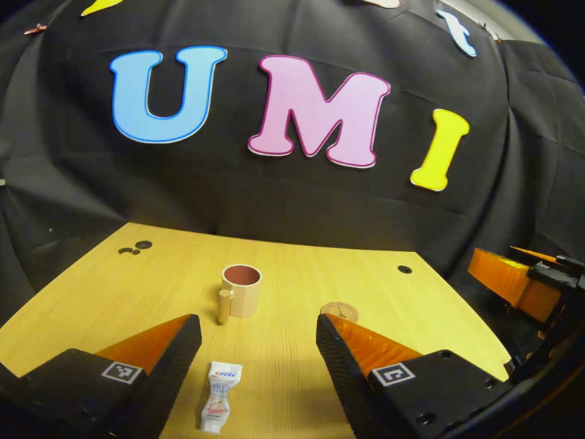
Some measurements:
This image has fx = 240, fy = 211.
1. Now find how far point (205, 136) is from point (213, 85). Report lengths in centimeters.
I'd say 15.3 centimeters.
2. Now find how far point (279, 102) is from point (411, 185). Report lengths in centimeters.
I'd say 47.7 centimeters.
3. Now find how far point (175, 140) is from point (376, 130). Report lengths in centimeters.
I'd say 53.3 centimeters.
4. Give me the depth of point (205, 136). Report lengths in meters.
Close to 0.540 meters.
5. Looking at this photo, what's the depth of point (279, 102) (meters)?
About 0.509 meters.
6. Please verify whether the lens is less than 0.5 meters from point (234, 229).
nope
